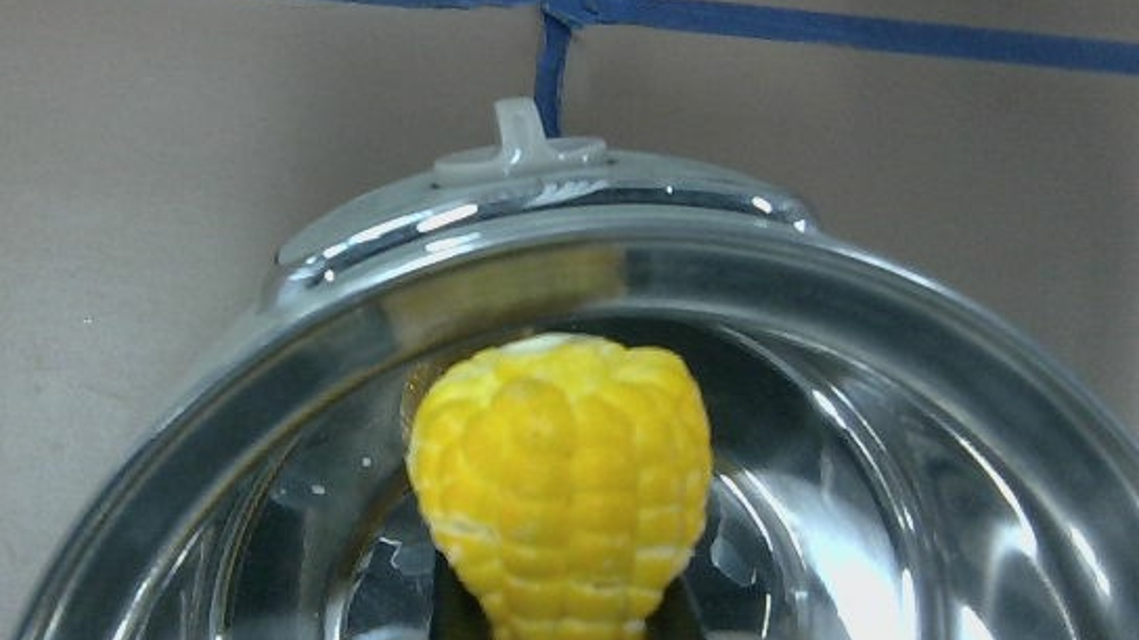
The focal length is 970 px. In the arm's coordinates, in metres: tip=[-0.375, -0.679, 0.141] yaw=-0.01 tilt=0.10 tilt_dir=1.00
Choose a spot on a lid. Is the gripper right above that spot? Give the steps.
Lid: at (941, 417)
Spot straight below the gripper: (550, 596)
Offset right in the picture: about 0.081 m
Offset up in the picture: about 0.022 m
Picture right, in the arm's axes = (cos(yaw), sin(yaw)) = (cos(-0.01), sin(-0.01)) = (1.000, -0.010)
Picture up, in the arm's axes = (-sin(yaw), cos(yaw)) = (0.010, 1.000)
Move = offset right * picture right + offset up * picture up = 0.081 * (1.000, -0.010) + 0.022 * (0.010, 1.000) = (0.081, 0.021) m
Goal = tip + move = (-0.375, -0.679) + (0.081, 0.021) = (-0.294, -0.658) m
Distance to move = sqrt(0.081^2 + 0.021^2) = 0.084 m
Lined up (within 0.02 m)? 0.084 >= 0.02, so no
